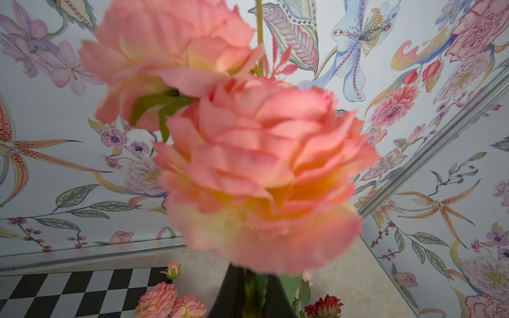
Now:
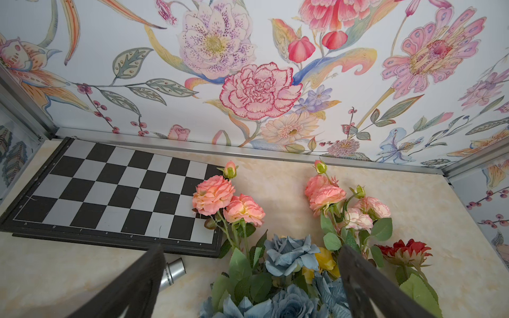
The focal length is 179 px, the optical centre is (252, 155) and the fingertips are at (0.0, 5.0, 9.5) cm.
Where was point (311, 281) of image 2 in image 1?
out of view
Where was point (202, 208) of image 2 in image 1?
out of view
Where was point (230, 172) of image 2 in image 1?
[173, 273]
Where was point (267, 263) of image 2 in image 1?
out of view
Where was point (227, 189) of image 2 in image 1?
[169, 296]
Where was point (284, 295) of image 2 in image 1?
out of view
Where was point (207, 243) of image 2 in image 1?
out of view
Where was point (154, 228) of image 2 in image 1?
out of view
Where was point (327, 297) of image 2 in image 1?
out of view
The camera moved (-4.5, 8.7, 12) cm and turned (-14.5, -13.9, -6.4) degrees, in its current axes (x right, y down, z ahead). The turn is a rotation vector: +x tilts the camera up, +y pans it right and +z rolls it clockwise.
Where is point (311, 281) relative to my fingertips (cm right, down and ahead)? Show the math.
Match in image 1: out of view, so can't triangulate
Depth ~ 26.4 cm
Right of the camera ~ 8.8 cm
Down from the camera ~ 17.5 cm
Offset = (right, down, depth) - fingertips = (8.8, 17.5, 26.4) - (0.0, 5.0, 9.5) = (8.8, 12.5, 16.9) cm
Between the fingers? no
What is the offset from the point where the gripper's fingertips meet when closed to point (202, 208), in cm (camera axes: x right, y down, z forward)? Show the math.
Match in image 1: out of view, so can't triangulate
Depth ~ 28.2 cm
Right of the camera ~ -7.9 cm
Down from the camera ~ 7.9 cm
Offset = (right, down, depth) - fingertips = (-7.9, 7.9, 28.2) - (0.0, 5.0, 9.5) = (-7.9, 2.9, 18.7) cm
Between the fingers? no
